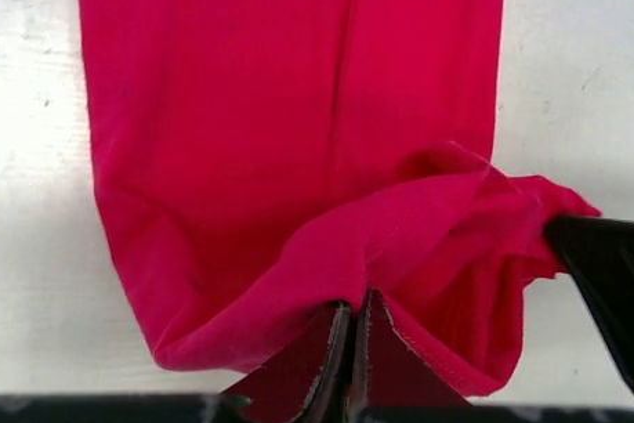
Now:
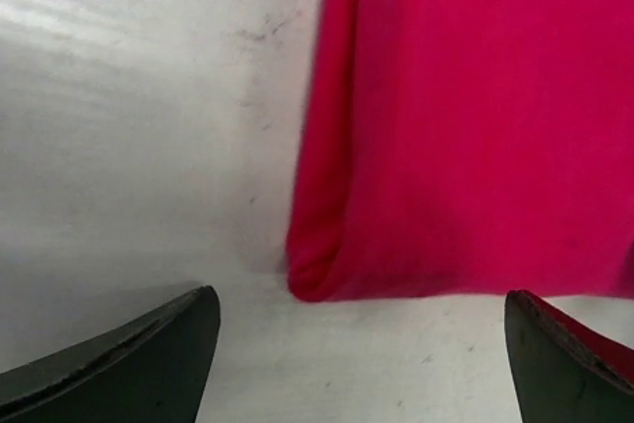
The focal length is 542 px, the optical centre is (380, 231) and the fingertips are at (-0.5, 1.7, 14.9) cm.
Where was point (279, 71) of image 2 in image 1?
[49, 12]
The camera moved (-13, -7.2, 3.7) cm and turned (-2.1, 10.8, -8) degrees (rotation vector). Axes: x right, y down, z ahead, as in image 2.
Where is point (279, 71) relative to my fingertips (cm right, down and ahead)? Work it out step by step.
Match in image 1: (49, 12)
Lens distortion: small
Without the rotation = (49, 12) rotated by (2.1, -10.8, 8) degrees = (-76, -105)
Disparity in x = -76 - 279 = -355 px
Pixels from centre = -76 - 380 = -456 px
Depth = (focal length * move right - pixels from centre * move ahead) / disparity = (542 * (-13) - (-456) * 3.7) / (-355) = (-7046 - (-1687.2)) / (-355) = -5358.8 / (-355) = 15.1 cm
Right of the camera = (x - centre x) * depth / focal length = (279 - 380) * 15.1 / 542 = -2.8 cm
Down from the camera = (y - centre y) * depth / focal length = (71 - 231) * 15.1 / 542 = -4.5 cm
From the fingertips = (right, down, depth) - fingertips = (-2.8, -4.5, 15.1) - (-0.5, 1.7, 14.9) = (-2.3, -6.2, 0.2) cm
Is that point where the fingertips would close? no
